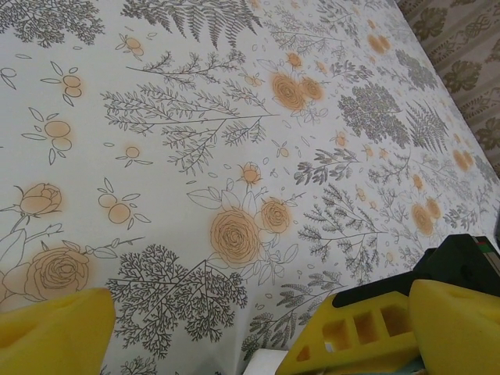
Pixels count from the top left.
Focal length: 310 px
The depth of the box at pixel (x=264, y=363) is eighteen centimetres.
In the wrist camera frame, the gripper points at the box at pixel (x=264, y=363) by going down.
